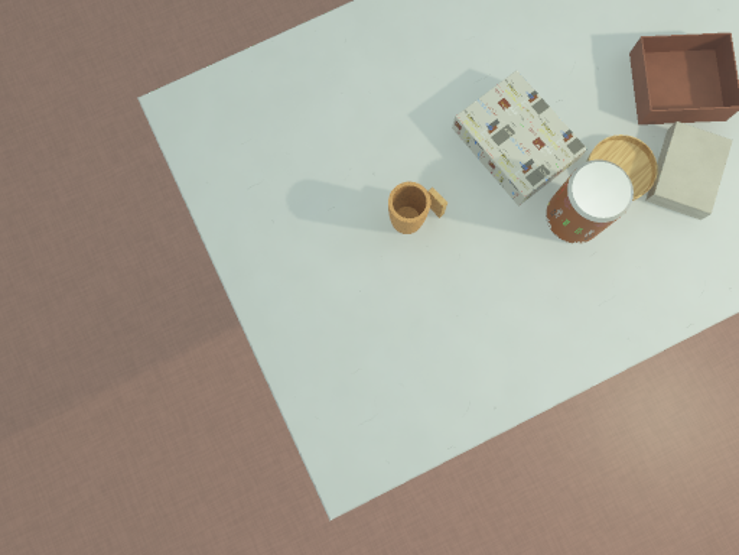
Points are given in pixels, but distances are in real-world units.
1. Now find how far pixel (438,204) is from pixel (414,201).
34 millimetres
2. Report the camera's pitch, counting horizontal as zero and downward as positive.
79°
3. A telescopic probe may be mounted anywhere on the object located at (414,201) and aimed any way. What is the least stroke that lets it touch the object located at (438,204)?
7 millimetres
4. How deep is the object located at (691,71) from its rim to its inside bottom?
40 millimetres
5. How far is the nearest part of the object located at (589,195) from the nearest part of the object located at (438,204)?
130 millimetres
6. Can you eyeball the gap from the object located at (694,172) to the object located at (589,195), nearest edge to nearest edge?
57 millimetres
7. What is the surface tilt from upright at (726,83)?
2°
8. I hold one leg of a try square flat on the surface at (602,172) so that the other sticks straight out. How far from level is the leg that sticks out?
90°
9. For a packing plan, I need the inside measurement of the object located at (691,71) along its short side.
100 millimetres
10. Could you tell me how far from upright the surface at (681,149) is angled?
90°
